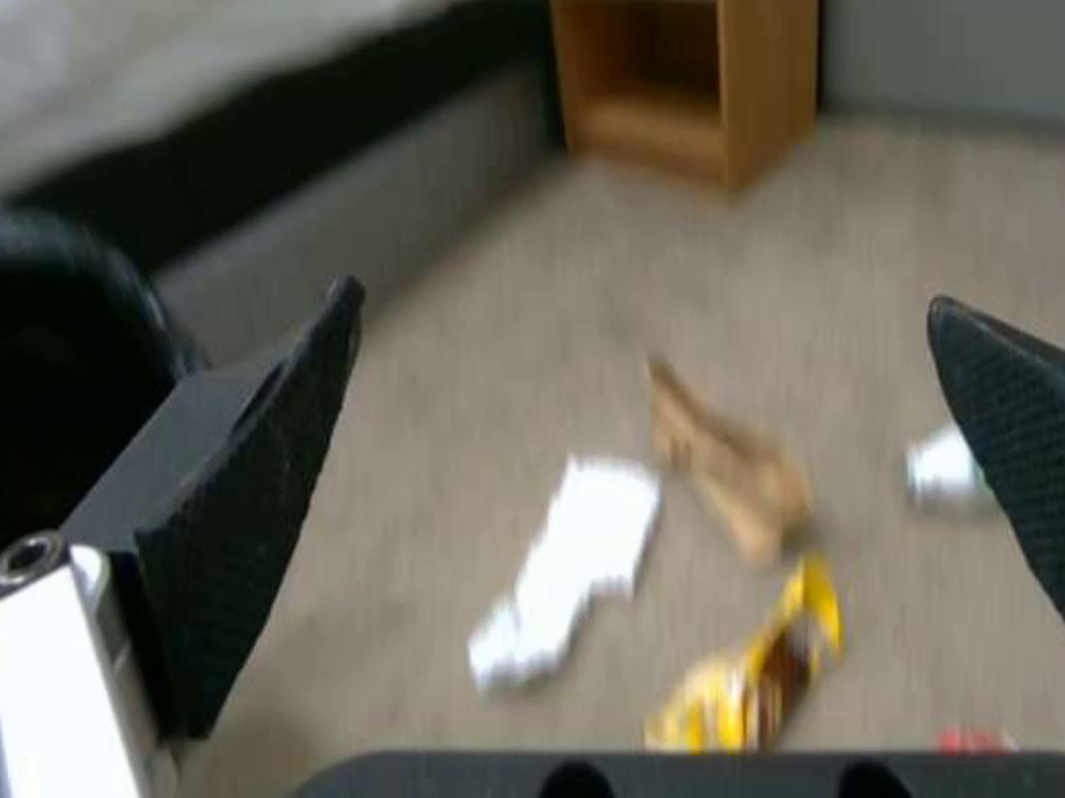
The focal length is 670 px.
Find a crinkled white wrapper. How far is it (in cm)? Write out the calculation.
Pixel: (585, 553)
Endpoints: (512, 683), (637, 464)
Size in pixels = sqrt((637 - 512)**2 + (683 - 464)**2) = 252 px
True size ~ 22.7 cm
Depth = focal length * true size / size in pixels = 670 * 22.7 / 252 = 60.4 cm
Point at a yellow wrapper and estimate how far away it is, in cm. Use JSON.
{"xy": [731, 707], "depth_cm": 49.9}
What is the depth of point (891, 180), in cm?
108.7
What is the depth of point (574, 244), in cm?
108.5
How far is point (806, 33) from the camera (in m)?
1.217
